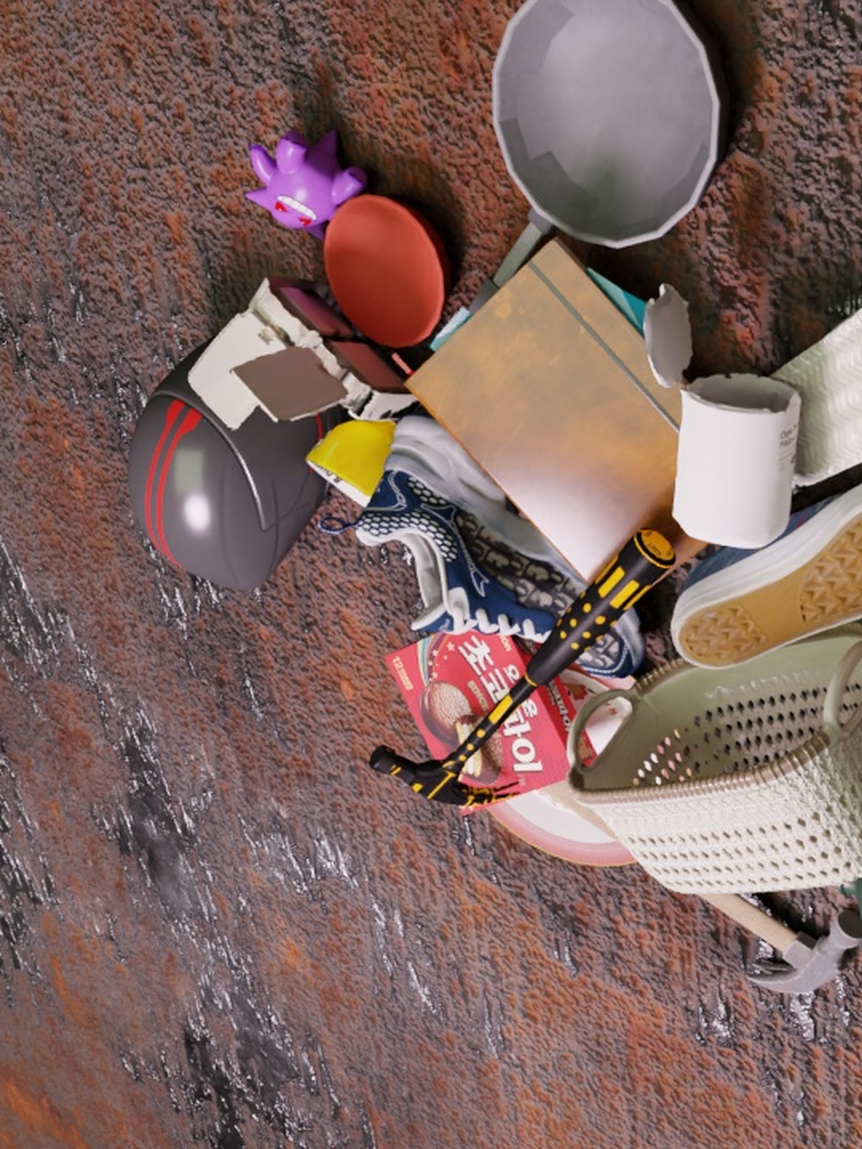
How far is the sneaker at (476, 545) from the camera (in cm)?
113.5
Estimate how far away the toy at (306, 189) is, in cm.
116.6
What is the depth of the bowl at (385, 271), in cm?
115.9
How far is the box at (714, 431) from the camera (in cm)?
96.3
